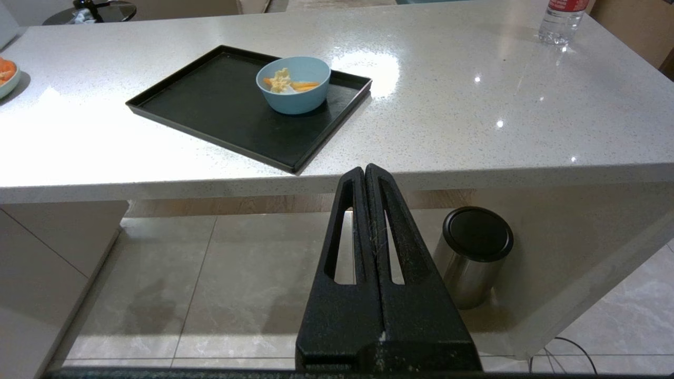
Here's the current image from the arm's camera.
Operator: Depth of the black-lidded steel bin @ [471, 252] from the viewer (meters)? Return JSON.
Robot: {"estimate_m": 0.971}
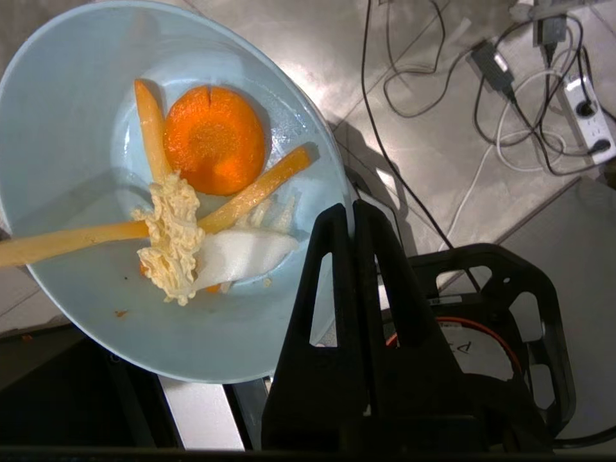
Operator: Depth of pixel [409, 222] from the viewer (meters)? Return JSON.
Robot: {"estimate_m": 1.162}
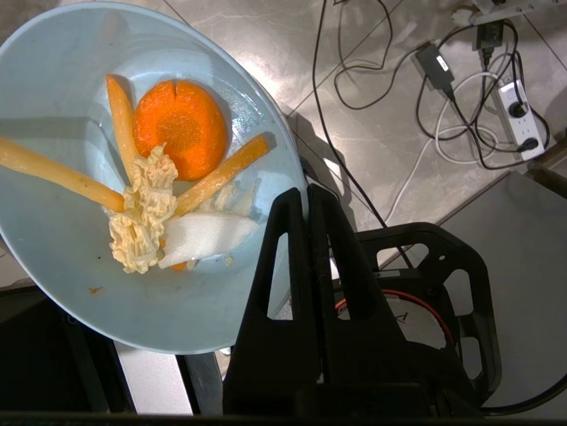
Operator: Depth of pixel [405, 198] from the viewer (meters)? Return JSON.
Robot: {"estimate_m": 1.150}
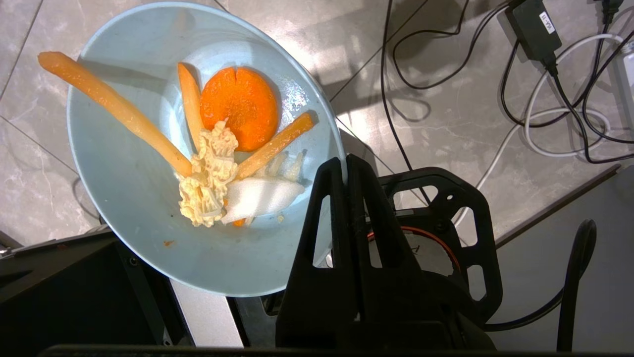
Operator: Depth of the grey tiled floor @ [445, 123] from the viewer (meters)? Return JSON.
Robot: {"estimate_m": 0.694}
